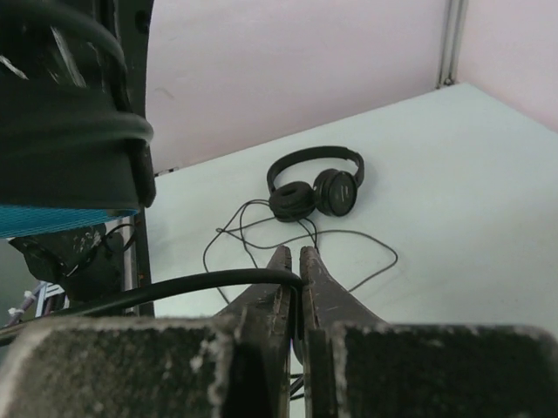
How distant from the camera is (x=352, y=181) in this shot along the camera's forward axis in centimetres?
54.7

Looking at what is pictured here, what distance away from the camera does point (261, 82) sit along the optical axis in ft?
2.439

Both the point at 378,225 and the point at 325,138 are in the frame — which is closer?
the point at 378,225

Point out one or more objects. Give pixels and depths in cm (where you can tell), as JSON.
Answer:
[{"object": "black cord", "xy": [178, 287]}, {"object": "small thin black headphones", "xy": [314, 188], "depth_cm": 53.4}]

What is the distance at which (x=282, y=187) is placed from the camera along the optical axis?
1.901 ft

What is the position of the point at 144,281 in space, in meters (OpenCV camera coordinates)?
(-0.186, 0.101, 0.529)

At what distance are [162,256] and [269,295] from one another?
0.493 metres

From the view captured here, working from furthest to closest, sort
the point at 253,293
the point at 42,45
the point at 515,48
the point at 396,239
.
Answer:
the point at 515,48 → the point at 396,239 → the point at 42,45 → the point at 253,293

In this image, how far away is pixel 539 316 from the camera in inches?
15.53

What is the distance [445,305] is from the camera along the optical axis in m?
0.424

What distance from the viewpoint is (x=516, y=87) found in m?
0.678

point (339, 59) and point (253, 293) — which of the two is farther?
point (339, 59)

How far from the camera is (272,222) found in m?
0.569

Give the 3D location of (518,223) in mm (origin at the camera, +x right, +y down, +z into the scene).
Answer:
(326, 20, 492)

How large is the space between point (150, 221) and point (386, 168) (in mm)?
399

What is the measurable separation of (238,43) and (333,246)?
419 mm

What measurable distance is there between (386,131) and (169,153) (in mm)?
436

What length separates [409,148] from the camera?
65.2 centimetres
